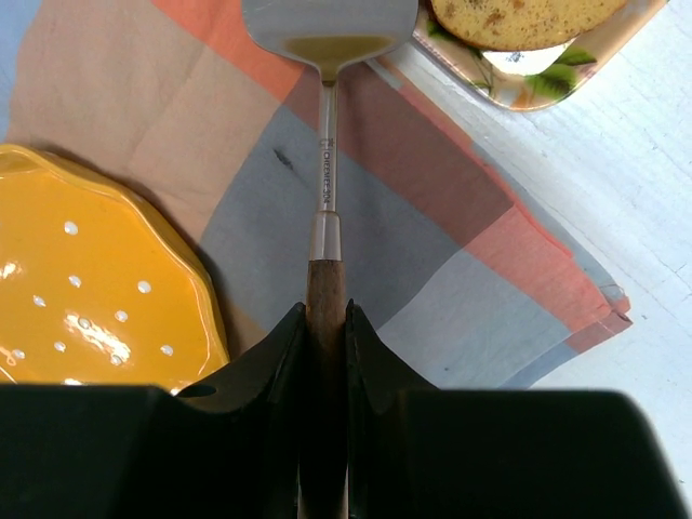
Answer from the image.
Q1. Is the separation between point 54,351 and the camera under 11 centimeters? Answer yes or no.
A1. No.

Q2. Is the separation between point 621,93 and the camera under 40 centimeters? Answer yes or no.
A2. Yes.

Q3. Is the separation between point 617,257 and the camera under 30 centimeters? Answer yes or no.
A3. Yes.

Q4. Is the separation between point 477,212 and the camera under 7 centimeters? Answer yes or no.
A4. No.

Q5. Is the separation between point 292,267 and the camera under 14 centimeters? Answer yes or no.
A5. No.

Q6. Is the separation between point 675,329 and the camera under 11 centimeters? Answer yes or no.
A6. No.

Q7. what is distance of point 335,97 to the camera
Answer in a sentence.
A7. Point 335,97 is at a depth of 13.9 centimeters.

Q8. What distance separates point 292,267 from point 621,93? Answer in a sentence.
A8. The estimated distance from point 621,93 to point 292,267 is 15.8 centimeters.

